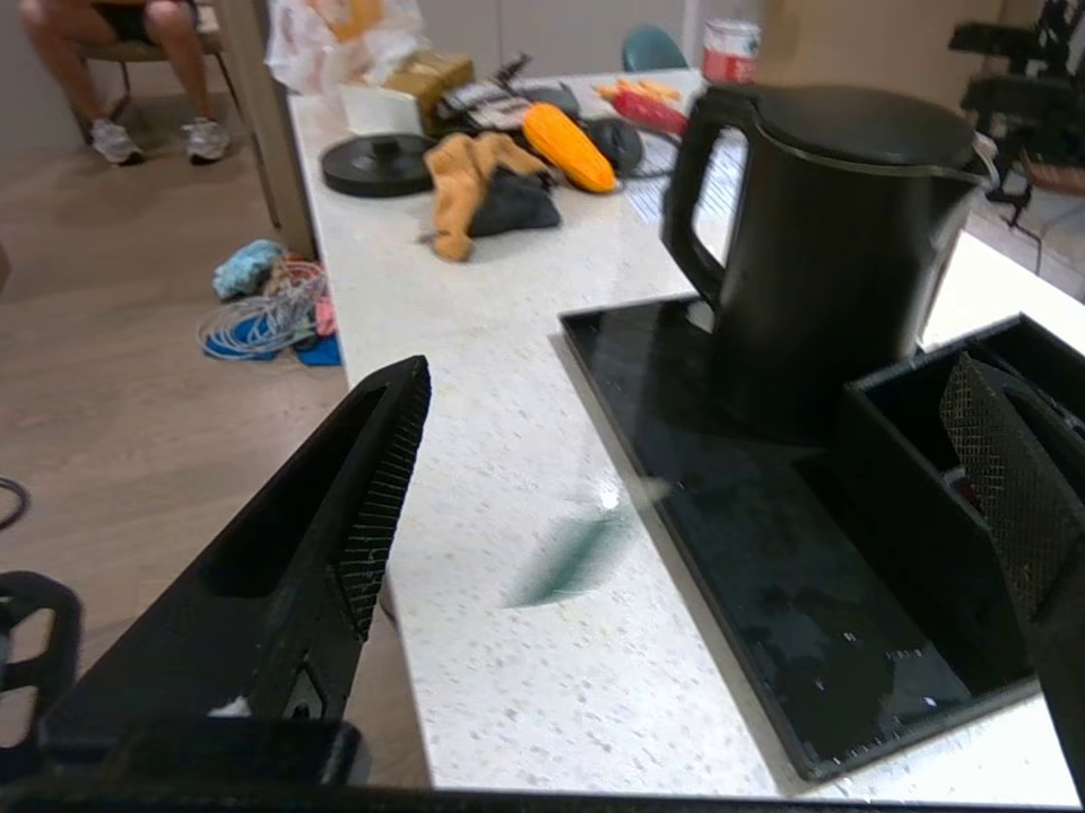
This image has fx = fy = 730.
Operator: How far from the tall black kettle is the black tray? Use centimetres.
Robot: 17.8 centimeters
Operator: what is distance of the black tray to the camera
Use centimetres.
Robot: 43.1 centimeters
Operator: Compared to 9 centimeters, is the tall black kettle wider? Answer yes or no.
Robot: yes
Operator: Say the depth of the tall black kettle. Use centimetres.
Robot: 42.0 centimeters
